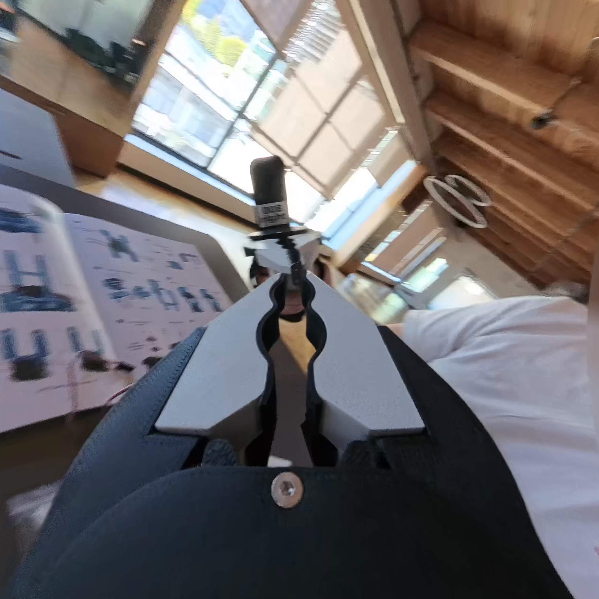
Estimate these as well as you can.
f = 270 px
1. Which is more close to camera, point (122, 575) or point (521, 21)?
Point (122, 575)
2. What's the z-distance of point (288, 121) from the camera?
379 cm
3. Give me the range from the camera to point (82, 349).
24 cm
4. Looking at this photo, what's the depth of point (56, 121)?
202 cm
5. I need the actual distance from point (56, 121) to point (288, 121), not the on-screen one.
268 cm
6. Can you tell how far point (416, 411) is from the camera?
7 cm
7. how far away is point (243, 234) from the camera in this shot
394 cm
